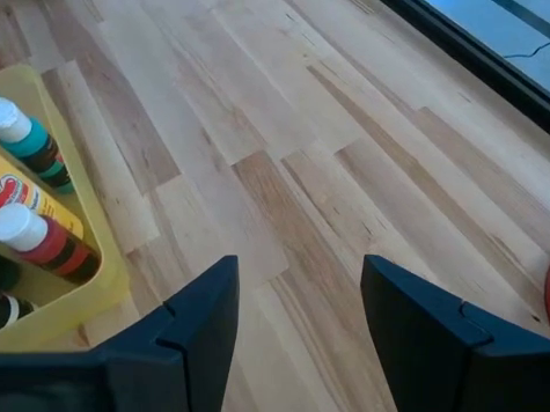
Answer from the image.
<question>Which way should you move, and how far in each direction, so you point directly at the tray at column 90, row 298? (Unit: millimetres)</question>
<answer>Needs 142 millimeters to the left and 104 millimeters down to point at the tray at column 90, row 298.</answer>
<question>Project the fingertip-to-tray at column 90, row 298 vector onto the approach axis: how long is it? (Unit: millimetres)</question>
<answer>134 millimeters along the approach axis.</answer>
